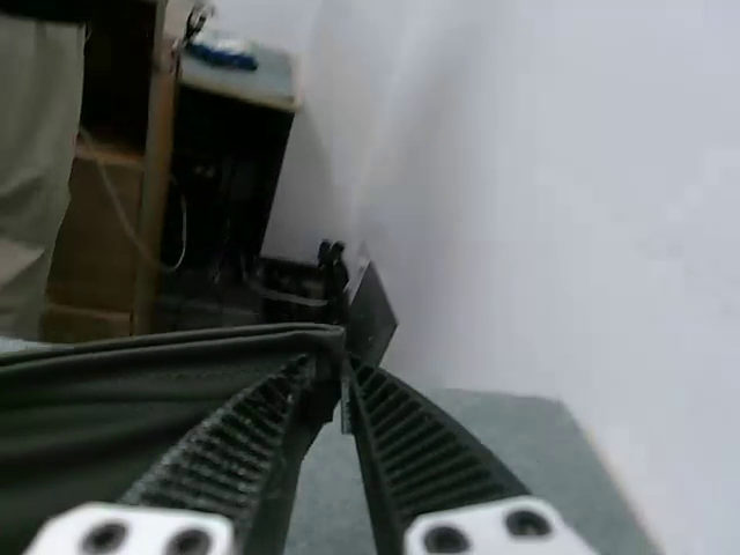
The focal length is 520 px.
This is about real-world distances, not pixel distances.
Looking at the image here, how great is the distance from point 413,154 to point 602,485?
2.315 ft

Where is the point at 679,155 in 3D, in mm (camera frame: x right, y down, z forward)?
(309, -112, 518)

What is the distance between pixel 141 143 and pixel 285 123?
0.391 m

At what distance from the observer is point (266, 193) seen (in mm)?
1367

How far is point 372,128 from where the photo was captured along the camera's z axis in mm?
1206

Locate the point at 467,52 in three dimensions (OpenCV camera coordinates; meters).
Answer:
(0.177, -0.370, 0.899)

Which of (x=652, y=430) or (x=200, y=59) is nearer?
(x=652, y=430)

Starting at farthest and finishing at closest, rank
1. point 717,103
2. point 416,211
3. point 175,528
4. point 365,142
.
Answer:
point 365,142, point 416,211, point 717,103, point 175,528

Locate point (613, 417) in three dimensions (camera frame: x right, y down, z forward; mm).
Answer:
(262, 156, 556)

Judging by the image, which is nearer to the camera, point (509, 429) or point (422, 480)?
point (422, 480)

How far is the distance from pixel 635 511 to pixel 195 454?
0.545 metres

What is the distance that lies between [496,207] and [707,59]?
0.330m

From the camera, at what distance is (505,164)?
0.772 meters

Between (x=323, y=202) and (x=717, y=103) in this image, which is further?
(x=323, y=202)

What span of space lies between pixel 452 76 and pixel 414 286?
1.256 feet

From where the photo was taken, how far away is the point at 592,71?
634 millimetres

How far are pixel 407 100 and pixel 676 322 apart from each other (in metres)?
0.744

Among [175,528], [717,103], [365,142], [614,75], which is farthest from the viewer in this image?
[365,142]

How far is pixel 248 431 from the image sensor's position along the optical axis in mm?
97

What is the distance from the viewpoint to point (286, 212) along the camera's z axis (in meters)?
1.376

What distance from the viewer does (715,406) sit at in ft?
1.508

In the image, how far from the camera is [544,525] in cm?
7.6

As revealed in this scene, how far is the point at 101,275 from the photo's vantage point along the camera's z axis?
100.3 centimetres
